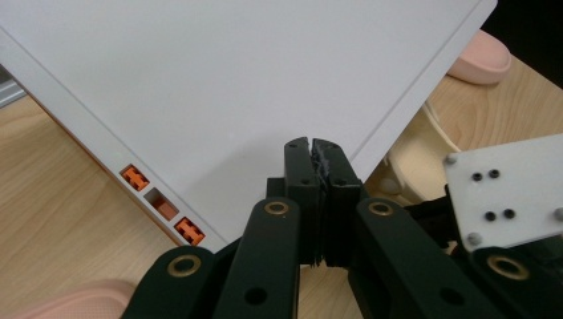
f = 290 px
Operator: What's the length of the vector from the surface at (187, 27) to the surface at (104, 223)?
Robot: About 7.8 inches, straight-line.
Operator: Pick the nearer of the surface at (51, 286) and the surface at (400, 105).
Robot: Should be the surface at (400, 105).
Operator: Seen from the camera, which is farther off, the surface at (104, 223) or the surface at (384, 146)?
Robot: It's the surface at (104, 223).
Operator: What's the straight distance from the surface at (400, 105) over to the surface at (401, 43)?
Robot: About 1.6 inches apart.
Operator: Compute the depth of the surface at (187, 27) in camera coordinates.
Robot: That's 5.2 inches.
Operator: closer one? the surface at (401, 43) / the surface at (320, 105)
Robot: Closer: the surface at (320, 105)
Operator: How much is the distance from the surface at (51, 286) to the surface at (384, 146)?
Robot: Somewhere around 10.5 inches.
